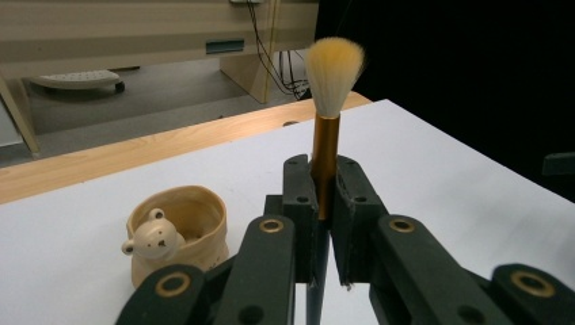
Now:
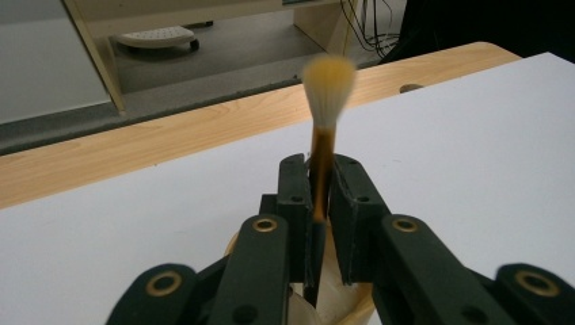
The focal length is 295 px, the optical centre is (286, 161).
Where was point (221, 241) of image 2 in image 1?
hidden
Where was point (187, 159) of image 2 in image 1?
[109, 177]
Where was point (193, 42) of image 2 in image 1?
[118, 84]
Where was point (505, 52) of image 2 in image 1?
[362, 98]
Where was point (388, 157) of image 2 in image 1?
[264, 171]
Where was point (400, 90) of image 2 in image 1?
[283, 125]
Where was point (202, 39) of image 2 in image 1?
[128, 82]
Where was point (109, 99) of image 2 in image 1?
[20, 140]
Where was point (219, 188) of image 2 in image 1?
[135, 197]
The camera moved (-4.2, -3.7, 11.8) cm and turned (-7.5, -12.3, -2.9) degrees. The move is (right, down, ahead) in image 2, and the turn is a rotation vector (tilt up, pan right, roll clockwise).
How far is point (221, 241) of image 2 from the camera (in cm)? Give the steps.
Match in image 1: hidden, so can't triangulate
Depth by eye ≈ 22.2 cm
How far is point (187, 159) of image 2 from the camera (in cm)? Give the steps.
Match in image 1: (109, 177)
Lens distortion: small
Corrected for the turn = (109, 177) rotated by (7.5, 12.3, 2.9) degrees = (186, 132)
Parallax in y = 132 − 159 = -27 px
Pixels from centre = 132 − 161 = -29 px
Depth = (focal length × move down − pixels from centre × move ahead) / parallax = (295 × (-3.7) − (-29) × 11.8) / (-27) = (-1091.5 − (-342.2)) / (-27) = -749.3 / (-27) = 27.8 cm
